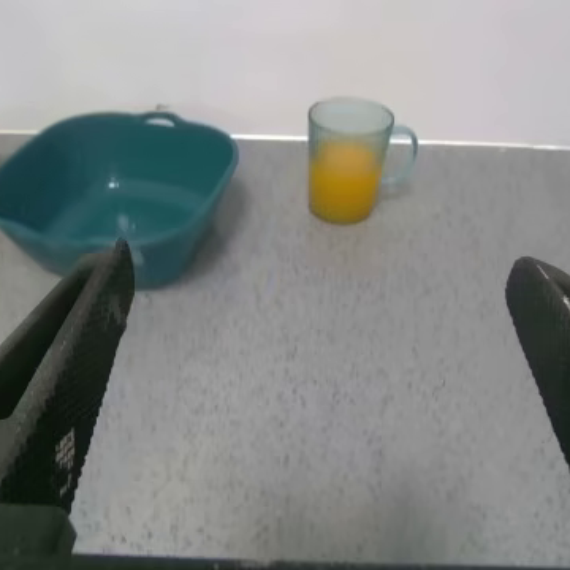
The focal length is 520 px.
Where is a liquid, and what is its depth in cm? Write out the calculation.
Position in the image: (345, 168)
Opposite edges: (311, 182), (379, 182)
Span in the image = 379 − 311 = 68 px
Actual span ≈ 6.9 cm
Depth = focal length × actual span ÷ span in the image = 520 × 6.9 ÷ 68 = 52.8 cm
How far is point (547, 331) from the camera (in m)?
0.107
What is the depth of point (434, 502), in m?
0.337
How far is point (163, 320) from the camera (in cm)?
45.0
